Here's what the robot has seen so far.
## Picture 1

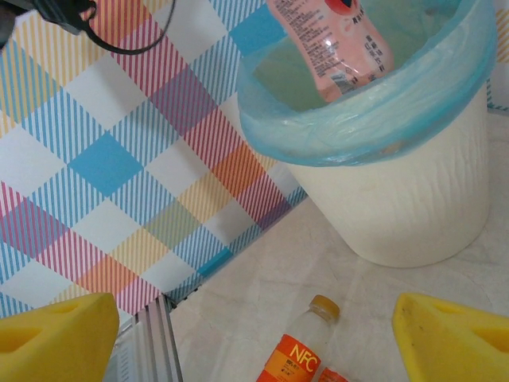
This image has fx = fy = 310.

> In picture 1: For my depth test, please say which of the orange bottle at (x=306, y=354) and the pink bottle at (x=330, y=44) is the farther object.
the orange bottle
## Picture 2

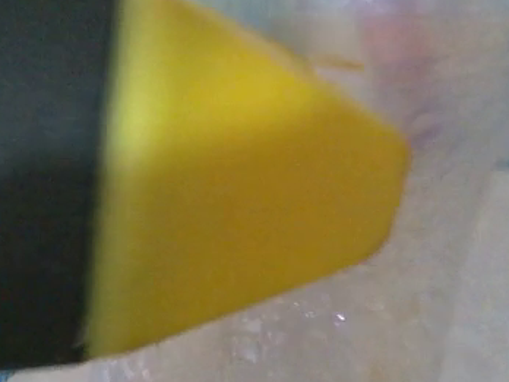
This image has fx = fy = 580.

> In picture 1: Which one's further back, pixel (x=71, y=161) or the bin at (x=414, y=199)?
pixel (x=71, y=161)
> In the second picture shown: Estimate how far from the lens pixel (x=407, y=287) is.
roughly 54.4 cm
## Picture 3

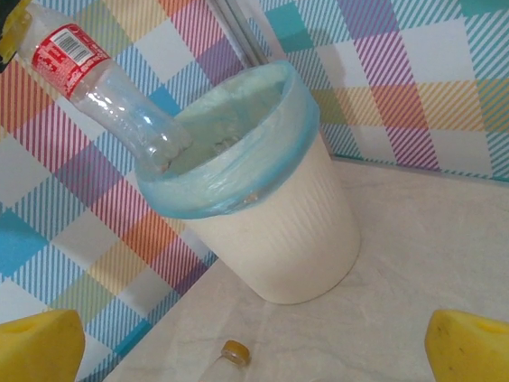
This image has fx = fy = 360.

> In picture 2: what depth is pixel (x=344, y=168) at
roughly 6.5 cm
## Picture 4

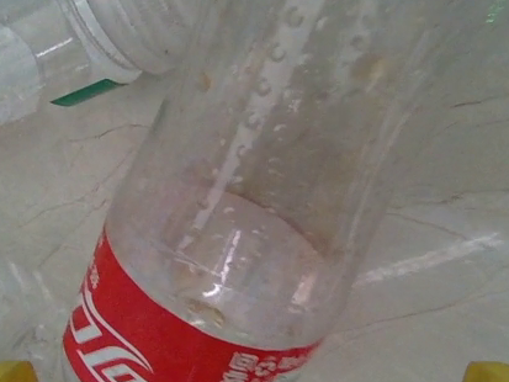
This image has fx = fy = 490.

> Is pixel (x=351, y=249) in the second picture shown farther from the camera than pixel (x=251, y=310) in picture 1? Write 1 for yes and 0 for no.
0
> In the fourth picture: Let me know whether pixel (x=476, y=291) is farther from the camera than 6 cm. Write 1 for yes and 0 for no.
1
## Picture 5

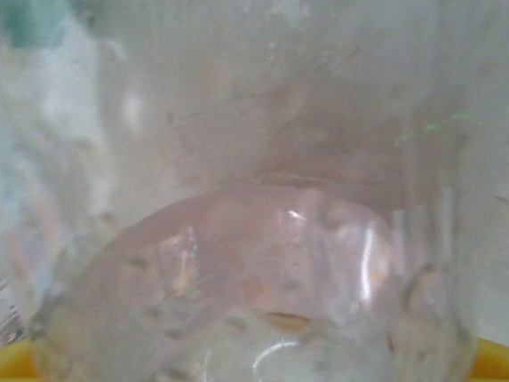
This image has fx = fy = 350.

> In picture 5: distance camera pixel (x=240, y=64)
roughly 10.1 cm
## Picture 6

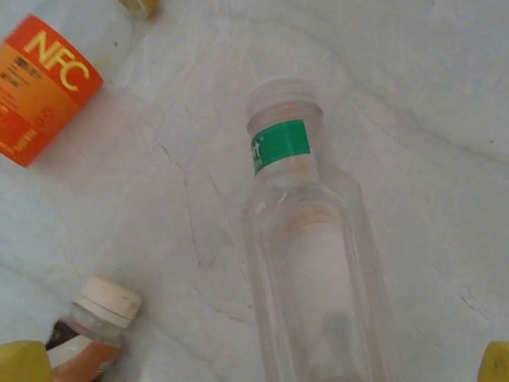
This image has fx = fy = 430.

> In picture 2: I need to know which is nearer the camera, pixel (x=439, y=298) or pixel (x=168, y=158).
pixel (x=168, y=158)
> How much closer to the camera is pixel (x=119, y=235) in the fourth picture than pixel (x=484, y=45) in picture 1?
14.4 cm
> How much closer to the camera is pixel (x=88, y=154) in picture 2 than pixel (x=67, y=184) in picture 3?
57.2 cm
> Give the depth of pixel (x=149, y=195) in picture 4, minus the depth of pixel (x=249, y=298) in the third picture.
-52.1 cm
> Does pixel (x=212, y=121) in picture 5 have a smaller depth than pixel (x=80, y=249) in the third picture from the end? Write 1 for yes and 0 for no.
1
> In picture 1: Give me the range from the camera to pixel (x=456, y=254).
roughly 41.7 cm
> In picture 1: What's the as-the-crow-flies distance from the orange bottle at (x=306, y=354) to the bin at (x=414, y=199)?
roughly 22.8 cm
